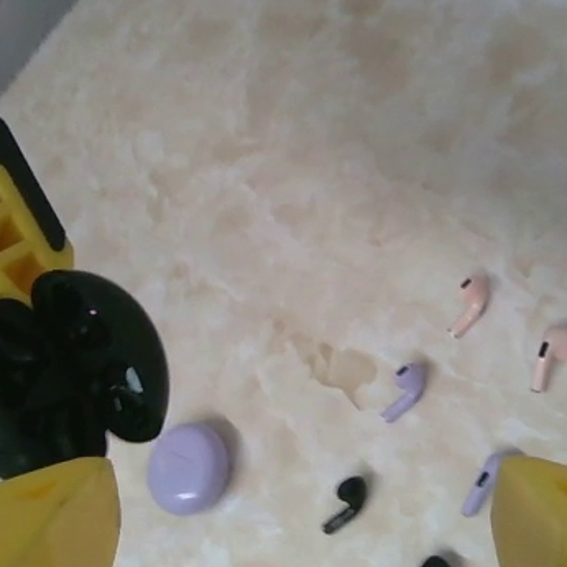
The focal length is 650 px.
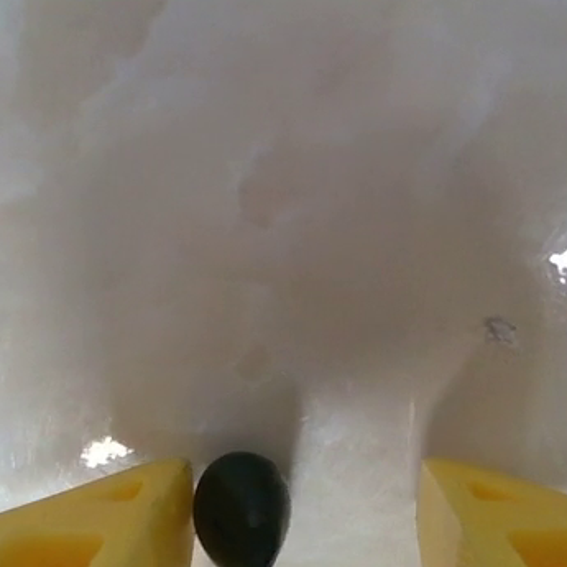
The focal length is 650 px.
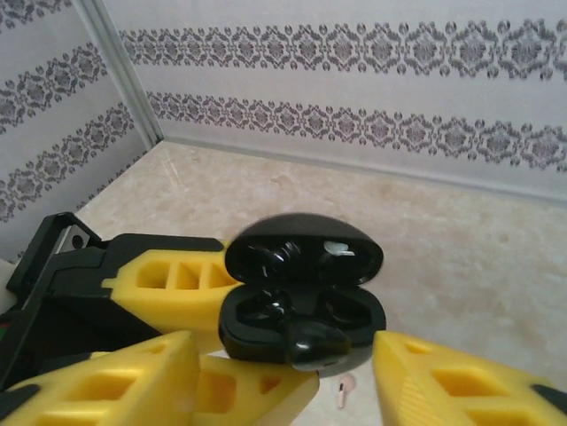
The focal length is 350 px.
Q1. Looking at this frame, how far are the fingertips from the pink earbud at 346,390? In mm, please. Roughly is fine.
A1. 325

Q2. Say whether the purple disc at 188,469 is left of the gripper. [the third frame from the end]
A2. Yes.

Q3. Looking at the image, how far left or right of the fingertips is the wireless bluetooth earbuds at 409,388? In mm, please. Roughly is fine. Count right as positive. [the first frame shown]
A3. 54

